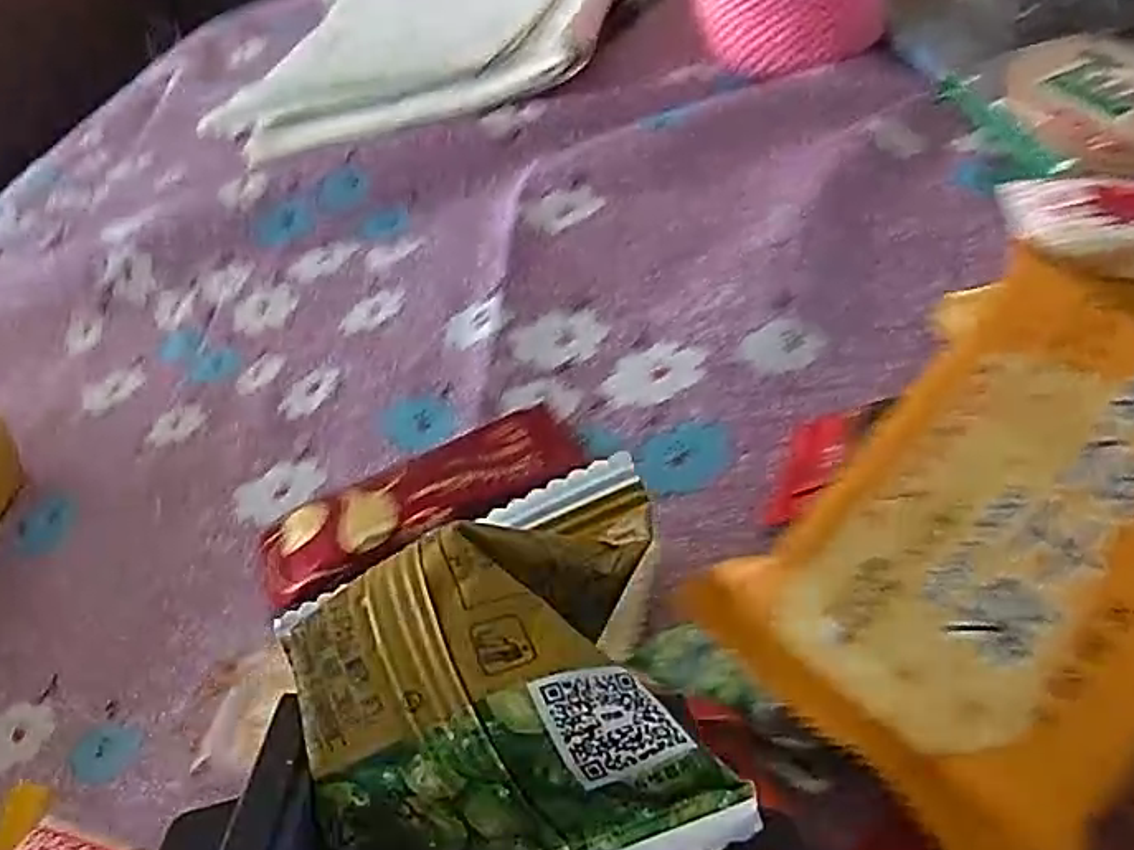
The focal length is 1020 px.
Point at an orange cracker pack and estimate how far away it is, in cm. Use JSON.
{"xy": [996, 550], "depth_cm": 14.7}
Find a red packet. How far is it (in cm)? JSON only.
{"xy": [434, 484], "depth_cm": 25.4}
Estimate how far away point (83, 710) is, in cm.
24.6
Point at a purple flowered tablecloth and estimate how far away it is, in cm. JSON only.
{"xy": [286, 253], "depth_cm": 38.1}
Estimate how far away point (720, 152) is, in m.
0.338
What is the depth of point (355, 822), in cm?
9.7
